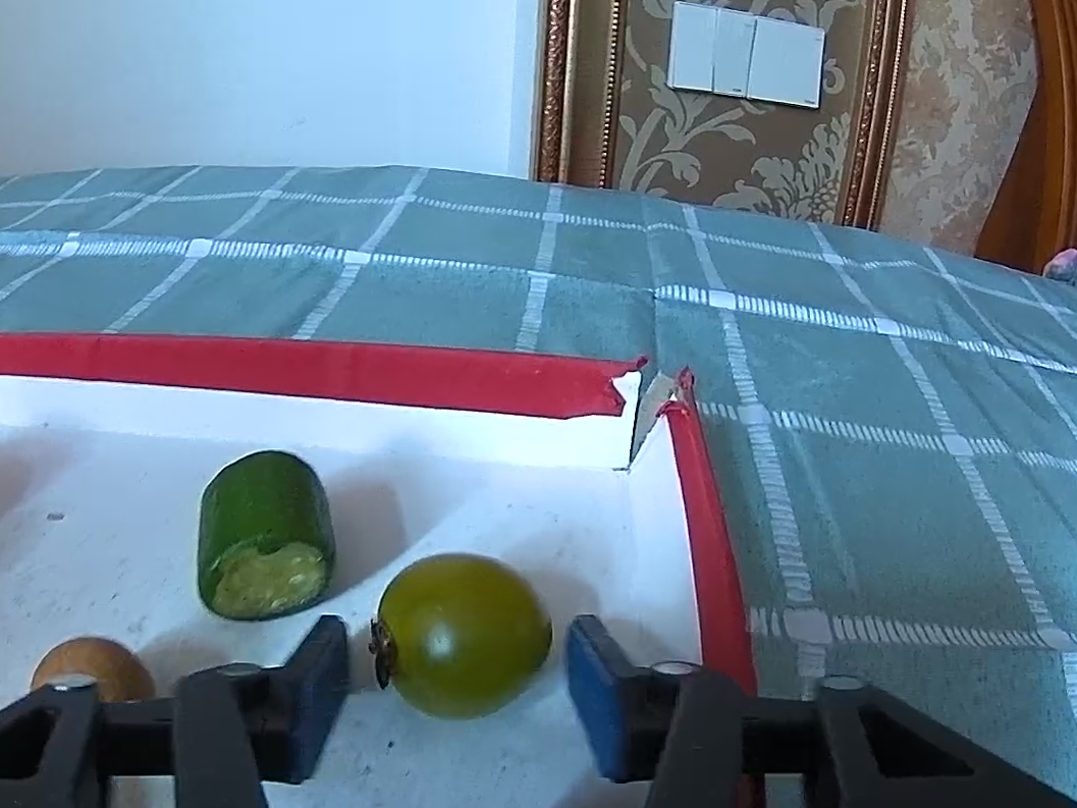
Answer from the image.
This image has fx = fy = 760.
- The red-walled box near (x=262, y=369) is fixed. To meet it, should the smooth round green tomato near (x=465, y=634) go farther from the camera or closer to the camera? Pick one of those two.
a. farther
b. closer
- a
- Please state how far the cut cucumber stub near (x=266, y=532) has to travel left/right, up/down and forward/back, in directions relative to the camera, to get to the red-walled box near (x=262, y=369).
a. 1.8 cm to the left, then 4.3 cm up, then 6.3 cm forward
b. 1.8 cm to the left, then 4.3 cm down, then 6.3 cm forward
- a
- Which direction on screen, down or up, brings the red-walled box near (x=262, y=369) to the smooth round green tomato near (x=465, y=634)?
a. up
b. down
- b
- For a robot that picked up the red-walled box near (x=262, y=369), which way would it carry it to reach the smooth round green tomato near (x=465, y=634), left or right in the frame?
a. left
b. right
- b
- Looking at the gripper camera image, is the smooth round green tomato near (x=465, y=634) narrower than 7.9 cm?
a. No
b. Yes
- b
